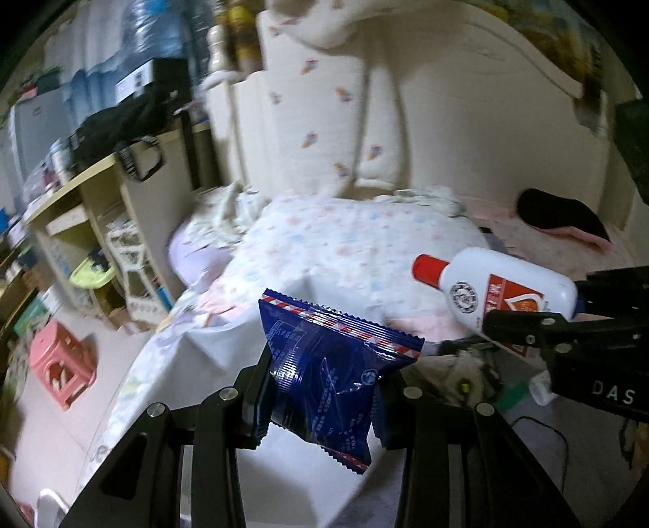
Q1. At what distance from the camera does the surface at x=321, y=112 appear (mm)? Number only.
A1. 509

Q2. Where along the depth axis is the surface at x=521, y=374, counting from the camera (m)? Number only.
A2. 0.31

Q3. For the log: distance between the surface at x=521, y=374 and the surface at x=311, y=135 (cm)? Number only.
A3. 69

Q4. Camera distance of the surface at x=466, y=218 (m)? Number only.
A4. 0.51

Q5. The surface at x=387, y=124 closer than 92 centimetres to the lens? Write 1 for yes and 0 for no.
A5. 1

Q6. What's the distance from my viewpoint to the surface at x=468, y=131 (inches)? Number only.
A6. 21

